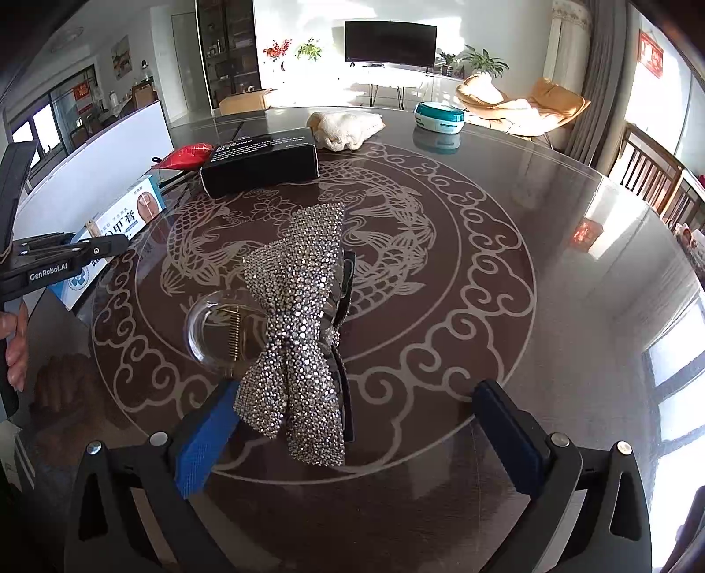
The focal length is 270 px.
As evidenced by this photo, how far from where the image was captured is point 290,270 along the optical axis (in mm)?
93

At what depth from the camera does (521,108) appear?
100.6 cm

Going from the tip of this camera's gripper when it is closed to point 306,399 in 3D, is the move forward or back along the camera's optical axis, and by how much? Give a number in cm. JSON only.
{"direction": "back", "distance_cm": 4.9}

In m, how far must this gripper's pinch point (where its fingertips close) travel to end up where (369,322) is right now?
0.027

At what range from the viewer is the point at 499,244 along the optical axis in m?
0.171

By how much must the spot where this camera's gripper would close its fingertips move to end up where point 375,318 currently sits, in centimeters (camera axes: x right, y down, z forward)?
(0.8, -2.8, 0.7)

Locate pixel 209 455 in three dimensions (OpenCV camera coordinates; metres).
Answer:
(-0.050, 0.051, 0.071)

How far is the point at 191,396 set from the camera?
0.109 metres

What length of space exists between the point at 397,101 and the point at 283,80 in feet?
4.072

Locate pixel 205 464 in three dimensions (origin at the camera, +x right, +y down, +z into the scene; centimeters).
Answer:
(-4.9, 5.2, 6.6)

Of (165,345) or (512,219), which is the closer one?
(165,345)

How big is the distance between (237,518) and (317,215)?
5.28 inches

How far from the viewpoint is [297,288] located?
9.0 centimetres

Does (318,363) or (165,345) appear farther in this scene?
(165,345)

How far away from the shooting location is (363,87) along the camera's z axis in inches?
78.65

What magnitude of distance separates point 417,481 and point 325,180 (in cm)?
22.6

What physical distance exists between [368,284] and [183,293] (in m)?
0.116

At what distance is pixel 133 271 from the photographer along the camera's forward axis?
0.526ft

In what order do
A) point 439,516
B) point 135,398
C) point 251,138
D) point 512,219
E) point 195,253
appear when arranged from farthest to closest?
point 251,138 > point 512,219 > point 195,253 > point 135,398 > point 439,516

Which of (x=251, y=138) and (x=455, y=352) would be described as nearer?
(x=455, y=352)

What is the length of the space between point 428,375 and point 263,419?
0.074 meters

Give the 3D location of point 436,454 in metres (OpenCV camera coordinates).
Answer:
(0.033, 0.063, 0.096)

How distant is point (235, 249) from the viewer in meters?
0.168

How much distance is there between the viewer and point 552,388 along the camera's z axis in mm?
109

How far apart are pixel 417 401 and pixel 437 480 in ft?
0.120

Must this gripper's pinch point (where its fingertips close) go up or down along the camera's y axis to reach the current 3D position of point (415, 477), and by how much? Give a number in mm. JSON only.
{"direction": "down", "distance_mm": 34}

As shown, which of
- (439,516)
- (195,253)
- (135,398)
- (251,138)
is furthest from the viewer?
(251,138)
